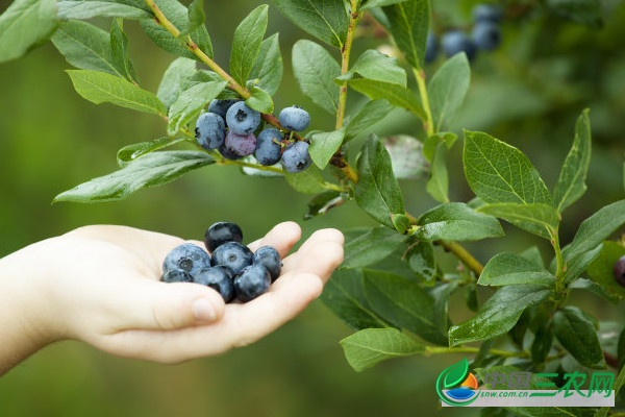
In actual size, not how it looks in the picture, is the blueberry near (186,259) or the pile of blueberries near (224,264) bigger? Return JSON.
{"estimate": "pile of blueberries"}

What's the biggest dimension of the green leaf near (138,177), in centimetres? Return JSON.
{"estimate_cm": 5.5}

